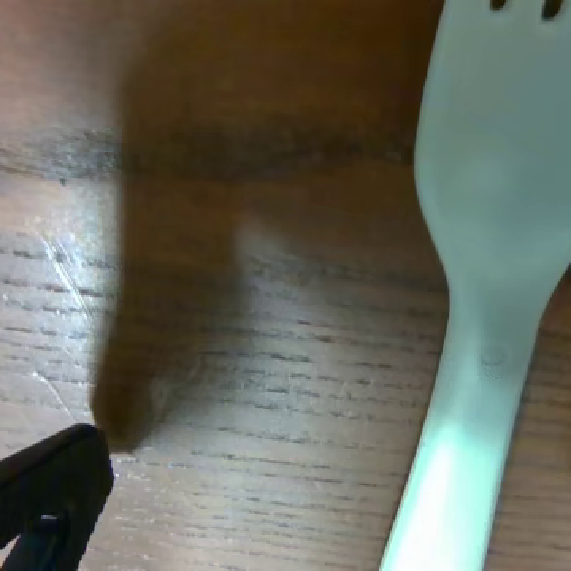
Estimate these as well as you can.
According to the wrist camera, the white fork sits relative to the claw's center line at 7 cm up.
Along the camera's viewing axis, the white fork is 6 cm out.
The alignment correction needed for the white handle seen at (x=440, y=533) in the gripper's own frame is 2 cm right and 2 cm down.
To bring the tool in line with the white fork, nudge it right.
